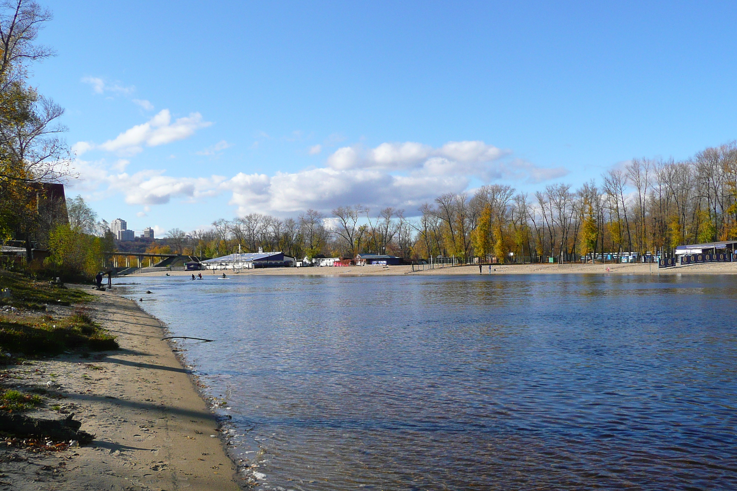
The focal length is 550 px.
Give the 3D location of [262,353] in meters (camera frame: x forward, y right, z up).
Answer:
(19.70, -3.82, -3.92)

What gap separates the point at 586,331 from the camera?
77.8 ft

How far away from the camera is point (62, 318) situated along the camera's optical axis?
1957cm

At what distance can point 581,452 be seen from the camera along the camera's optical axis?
8954 mm

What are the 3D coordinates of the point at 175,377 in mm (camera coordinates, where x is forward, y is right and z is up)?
(14707, -5175, -3549)

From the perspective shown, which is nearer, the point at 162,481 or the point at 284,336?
the point at 162,481

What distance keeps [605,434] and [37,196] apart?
21.5 metres

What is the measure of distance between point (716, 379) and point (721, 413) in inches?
140

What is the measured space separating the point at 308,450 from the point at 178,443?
212cm

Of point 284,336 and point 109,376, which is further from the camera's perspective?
point 284,336

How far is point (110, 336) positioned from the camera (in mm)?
18523

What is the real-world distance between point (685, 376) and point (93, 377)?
14838 millimetres

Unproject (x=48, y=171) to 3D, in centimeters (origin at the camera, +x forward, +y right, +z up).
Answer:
(2159, -1252, 289)

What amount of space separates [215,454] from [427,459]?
134 inches

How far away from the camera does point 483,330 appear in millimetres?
24768

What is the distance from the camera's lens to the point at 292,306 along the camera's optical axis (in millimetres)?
41702

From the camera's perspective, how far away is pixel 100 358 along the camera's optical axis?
49.5ft

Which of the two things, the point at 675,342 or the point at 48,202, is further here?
the point at 48,202

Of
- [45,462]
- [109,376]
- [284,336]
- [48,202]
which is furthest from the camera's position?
[48,202]

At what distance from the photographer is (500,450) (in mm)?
9163

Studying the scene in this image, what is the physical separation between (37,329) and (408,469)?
11404 mm

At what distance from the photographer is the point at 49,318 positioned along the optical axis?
18059mm

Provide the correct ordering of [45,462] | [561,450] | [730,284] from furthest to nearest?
[730,284]
[561,450]
[45,462]
